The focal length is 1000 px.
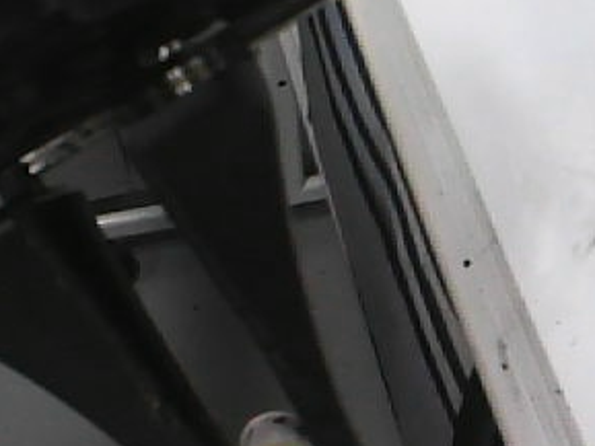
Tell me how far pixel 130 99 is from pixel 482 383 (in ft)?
0.53

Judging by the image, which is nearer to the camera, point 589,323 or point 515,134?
point 589,323

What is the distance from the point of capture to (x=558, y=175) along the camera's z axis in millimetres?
275

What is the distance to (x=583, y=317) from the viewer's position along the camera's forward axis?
0.26 metres

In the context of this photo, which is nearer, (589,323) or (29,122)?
(29,122)

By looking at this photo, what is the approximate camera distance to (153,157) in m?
0.14

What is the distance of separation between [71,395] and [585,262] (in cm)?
15.6

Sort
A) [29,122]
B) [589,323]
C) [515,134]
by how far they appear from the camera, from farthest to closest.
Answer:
[515,134]
[589,323]
[29,122]

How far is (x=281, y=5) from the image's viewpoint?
0.16 m

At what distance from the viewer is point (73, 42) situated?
13.6 centimetres

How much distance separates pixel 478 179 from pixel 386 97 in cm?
5.1

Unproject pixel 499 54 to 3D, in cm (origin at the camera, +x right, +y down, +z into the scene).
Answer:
(6.0, -5.0, 30.4)

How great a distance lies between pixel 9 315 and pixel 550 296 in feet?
0.54

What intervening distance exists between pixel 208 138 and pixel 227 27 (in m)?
0.02

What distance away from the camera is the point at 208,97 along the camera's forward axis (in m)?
0.14

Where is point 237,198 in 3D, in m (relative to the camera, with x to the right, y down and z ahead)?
(-0.009, -0.004, 0.148)

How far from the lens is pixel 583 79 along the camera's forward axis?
27.7 cm

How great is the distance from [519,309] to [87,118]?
162 millimetres

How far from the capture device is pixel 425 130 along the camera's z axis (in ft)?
1.05

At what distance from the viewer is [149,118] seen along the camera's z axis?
143mm

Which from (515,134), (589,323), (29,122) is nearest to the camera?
(29,122)

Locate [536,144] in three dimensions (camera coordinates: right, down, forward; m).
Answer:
(0.067, -0.022, 0.285)
